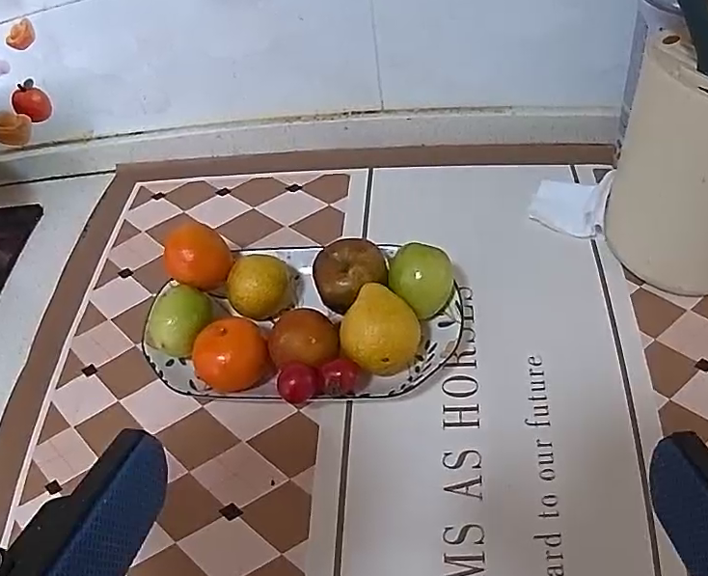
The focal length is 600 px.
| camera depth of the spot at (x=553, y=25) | 54.6 cm |
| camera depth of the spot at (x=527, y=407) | 44.8 cm |
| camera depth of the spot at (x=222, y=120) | 67.6 cm |
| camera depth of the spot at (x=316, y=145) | 68.0 cm |
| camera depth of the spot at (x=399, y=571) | 37.8 cm |
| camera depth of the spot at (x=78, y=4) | 55.3 cm |
